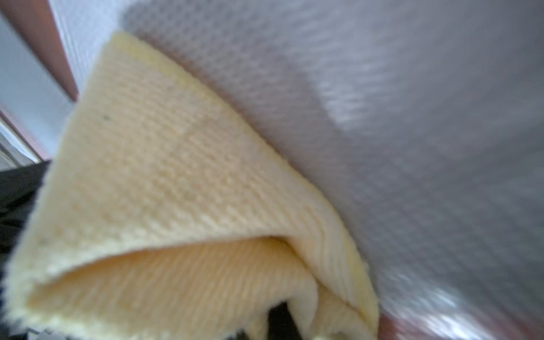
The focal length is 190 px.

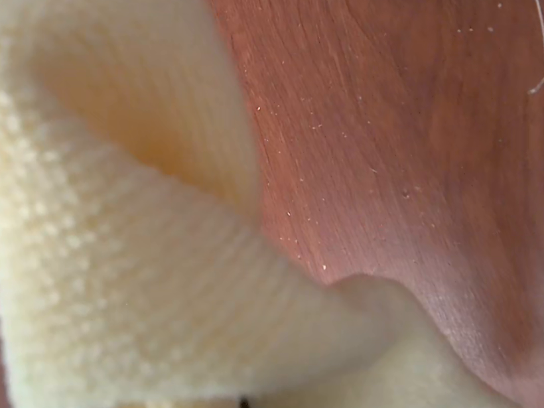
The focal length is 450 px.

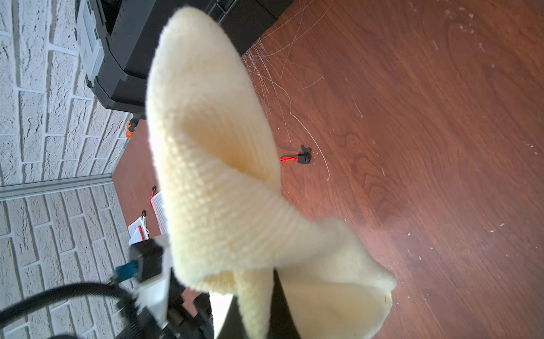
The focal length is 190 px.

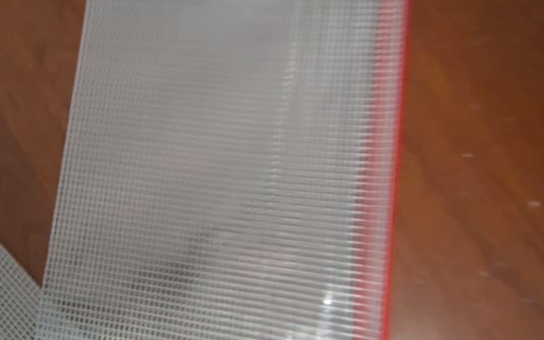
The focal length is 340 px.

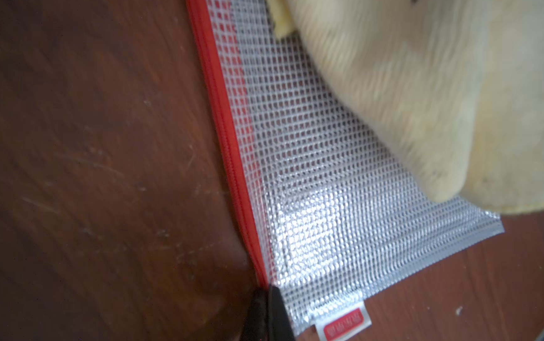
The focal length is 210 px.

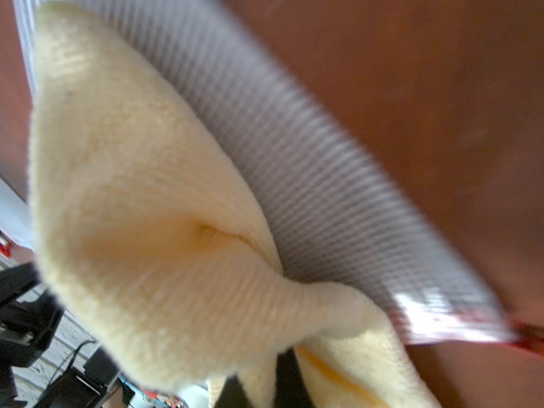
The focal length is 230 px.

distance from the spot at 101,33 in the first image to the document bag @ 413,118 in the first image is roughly 10 centimeters
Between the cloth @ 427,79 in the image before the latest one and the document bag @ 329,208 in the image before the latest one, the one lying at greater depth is the document bag.
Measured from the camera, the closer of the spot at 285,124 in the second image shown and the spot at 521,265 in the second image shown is the spot at 521,265 in the second image shown.
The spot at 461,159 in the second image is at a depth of 22 centimeters.
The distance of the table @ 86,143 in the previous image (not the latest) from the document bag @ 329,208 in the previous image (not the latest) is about 10 centimeters.
